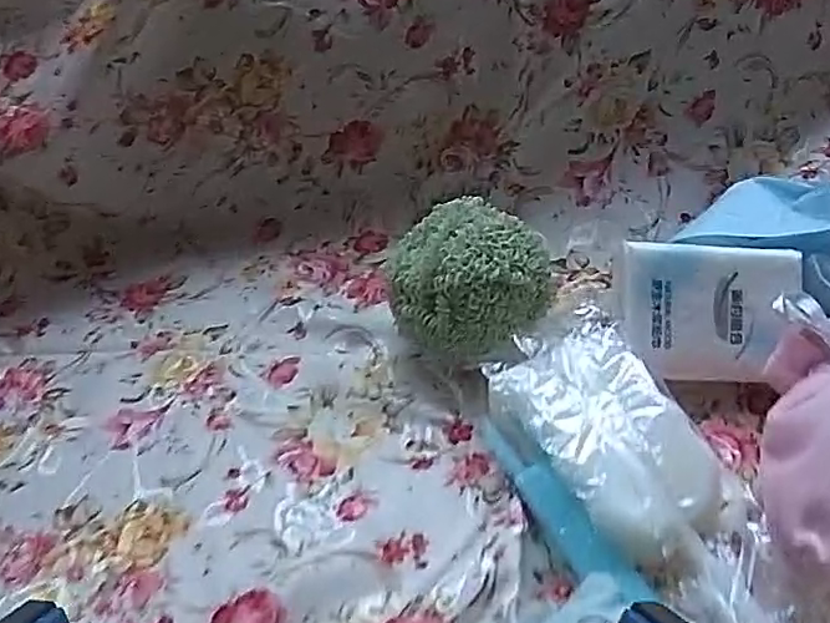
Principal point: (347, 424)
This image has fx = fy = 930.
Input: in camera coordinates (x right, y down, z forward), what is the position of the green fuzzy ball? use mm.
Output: (44, -39, 333)
